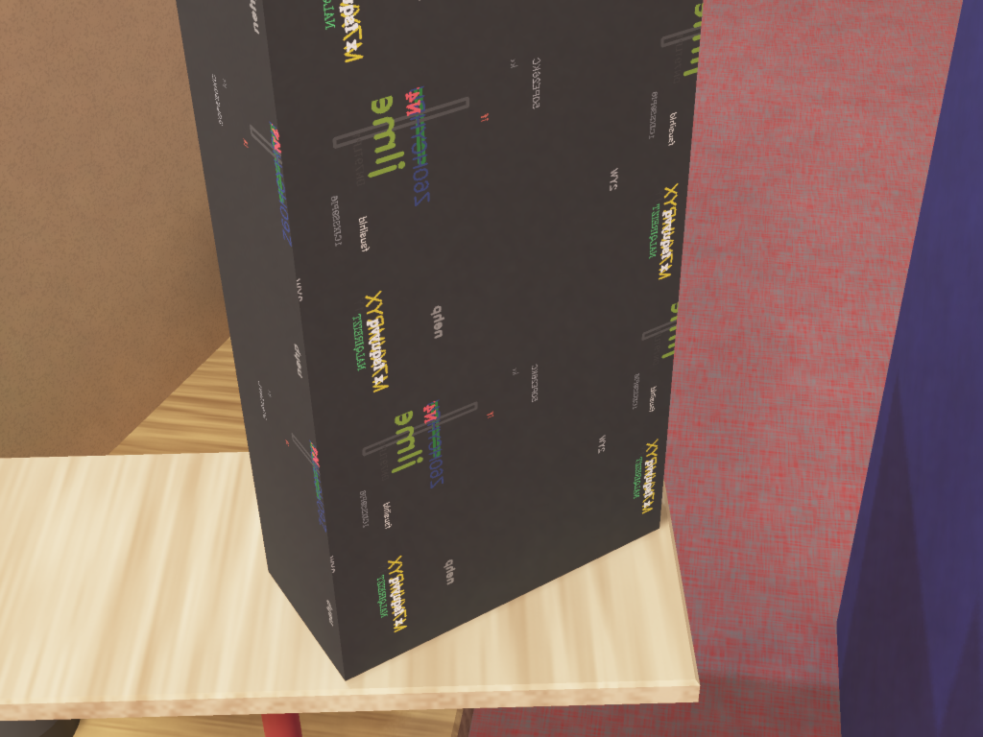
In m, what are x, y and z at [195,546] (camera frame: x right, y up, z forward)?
(-0.077, -0.046, 0.364)

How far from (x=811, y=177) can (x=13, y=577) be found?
202.1 cm

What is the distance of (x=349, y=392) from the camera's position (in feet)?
0.917

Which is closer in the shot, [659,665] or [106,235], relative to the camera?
[659,665]

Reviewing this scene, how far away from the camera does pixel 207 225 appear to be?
666 mm

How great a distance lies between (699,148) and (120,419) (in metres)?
1.796

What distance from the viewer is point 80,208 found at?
0.578 m

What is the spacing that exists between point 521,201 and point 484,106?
0.080 ft

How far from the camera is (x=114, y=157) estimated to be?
0.590m

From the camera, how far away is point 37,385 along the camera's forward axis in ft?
1.913

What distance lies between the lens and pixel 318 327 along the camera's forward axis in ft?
0.873

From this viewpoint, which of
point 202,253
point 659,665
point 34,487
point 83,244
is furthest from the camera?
point 202,253

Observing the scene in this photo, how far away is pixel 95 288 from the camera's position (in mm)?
601

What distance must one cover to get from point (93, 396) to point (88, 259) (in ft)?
0.213

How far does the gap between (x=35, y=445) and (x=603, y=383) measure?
1.143ft

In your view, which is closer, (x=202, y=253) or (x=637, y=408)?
(x=637, y=408)

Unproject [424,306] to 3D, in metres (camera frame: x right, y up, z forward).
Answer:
(-0.013, 0.012, 0.278)

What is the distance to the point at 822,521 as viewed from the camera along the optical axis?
1630 mm

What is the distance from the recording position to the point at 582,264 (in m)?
0.297

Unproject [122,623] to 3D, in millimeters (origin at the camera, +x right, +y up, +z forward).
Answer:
(-90, -62, 344)

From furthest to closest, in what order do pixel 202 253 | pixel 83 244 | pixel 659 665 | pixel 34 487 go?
1. pixel 202 253
2. pixel 83 244
3. pixel 34 487
4. pixel 659 665

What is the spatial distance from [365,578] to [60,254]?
0.316 meters
